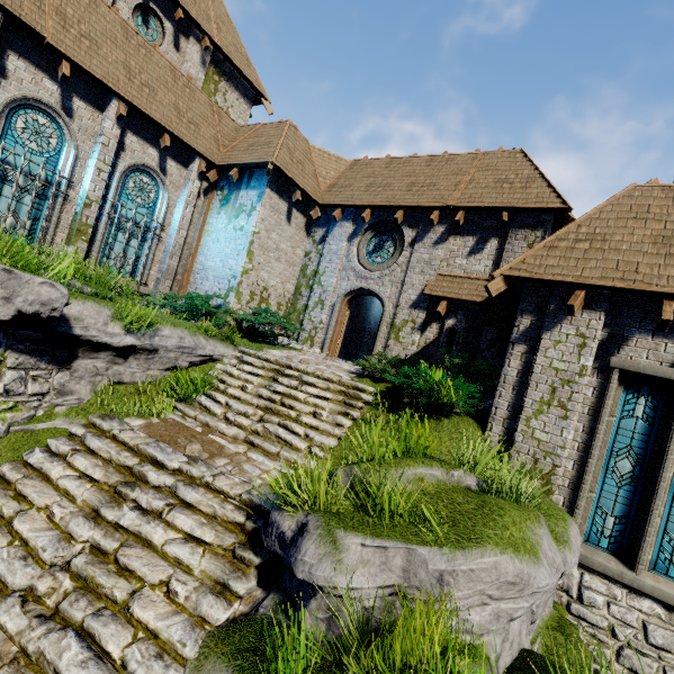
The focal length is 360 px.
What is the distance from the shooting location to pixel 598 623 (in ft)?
20.2

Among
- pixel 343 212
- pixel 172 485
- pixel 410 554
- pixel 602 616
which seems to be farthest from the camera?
pixel 343 212

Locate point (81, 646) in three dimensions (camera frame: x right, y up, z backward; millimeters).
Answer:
(-2801, -3390, -3844)

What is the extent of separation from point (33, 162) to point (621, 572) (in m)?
16.3

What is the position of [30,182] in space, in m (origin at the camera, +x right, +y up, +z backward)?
(-8.51, 4.28, -10.00)

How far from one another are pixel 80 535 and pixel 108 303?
4.61 m

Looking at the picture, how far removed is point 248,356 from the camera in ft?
35.9

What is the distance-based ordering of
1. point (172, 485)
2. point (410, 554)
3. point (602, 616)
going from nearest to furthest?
point (410, 554) → point (172, 485) → point (602, 616)

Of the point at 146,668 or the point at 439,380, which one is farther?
the point at 439,380

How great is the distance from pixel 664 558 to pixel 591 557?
3.75 feet

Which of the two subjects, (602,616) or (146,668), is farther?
(602,616)

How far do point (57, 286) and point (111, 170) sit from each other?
7.33m

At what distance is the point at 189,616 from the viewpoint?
4247mm

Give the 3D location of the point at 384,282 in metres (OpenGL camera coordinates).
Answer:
(1.72, 1.97, -13.24)

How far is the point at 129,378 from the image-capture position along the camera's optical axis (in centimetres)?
854

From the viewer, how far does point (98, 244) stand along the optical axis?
11506 millimetres

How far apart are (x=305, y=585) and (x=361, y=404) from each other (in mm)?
4917

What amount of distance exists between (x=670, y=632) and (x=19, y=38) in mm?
18700

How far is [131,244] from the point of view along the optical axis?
41.1 feet

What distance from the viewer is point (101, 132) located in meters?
10.8

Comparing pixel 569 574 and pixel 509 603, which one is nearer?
pixel 509 603

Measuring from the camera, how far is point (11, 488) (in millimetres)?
5722

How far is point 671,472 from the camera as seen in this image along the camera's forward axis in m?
6.51
